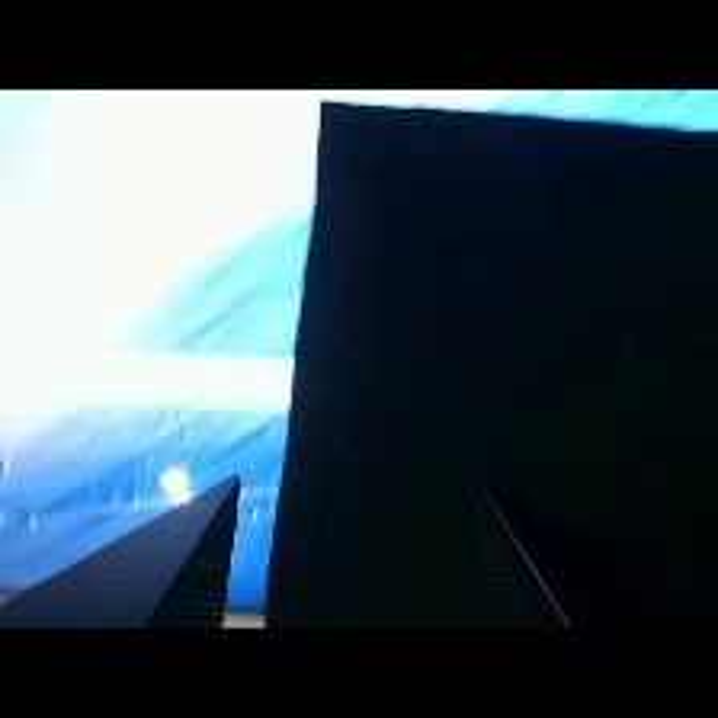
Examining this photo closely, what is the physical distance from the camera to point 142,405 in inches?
12.38

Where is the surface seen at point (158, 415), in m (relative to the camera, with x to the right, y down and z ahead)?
(-0.072, 0.018, 0.315)

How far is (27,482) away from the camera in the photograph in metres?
0.34

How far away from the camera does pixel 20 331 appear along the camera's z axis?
0.31m

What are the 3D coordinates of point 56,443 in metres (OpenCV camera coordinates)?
(-0.119, 0.031, 0.330)

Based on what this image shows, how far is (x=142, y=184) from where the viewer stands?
283 mm

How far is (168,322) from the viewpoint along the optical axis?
298 millimetres

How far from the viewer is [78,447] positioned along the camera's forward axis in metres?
0.33

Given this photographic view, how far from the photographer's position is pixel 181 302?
294 mm

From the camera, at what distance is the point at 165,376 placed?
0.31 metres

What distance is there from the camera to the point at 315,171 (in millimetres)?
258

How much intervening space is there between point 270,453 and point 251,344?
47 millimetres

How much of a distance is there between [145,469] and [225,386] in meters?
0.06

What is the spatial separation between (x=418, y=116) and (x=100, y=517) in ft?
0.71

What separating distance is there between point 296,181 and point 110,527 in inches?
7.00

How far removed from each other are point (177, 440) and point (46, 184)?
112mm

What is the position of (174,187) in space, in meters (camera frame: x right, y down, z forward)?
(-0.058, -0.067, 0.280)

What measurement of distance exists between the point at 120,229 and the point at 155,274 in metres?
0.02
